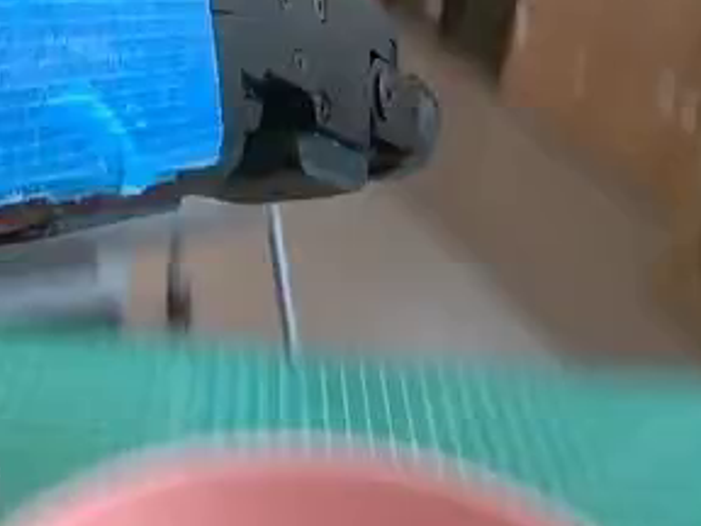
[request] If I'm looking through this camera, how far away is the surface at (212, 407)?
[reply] roughly 0.461 metres
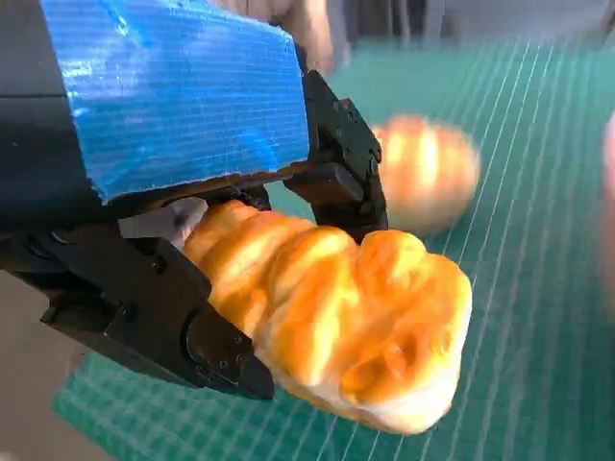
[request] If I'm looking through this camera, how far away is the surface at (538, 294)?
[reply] roughly 0.185 metres
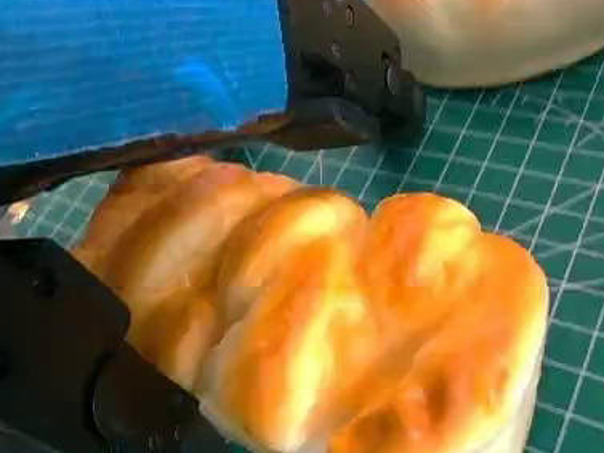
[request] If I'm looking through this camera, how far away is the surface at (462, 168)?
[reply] roughly 0.169 metres
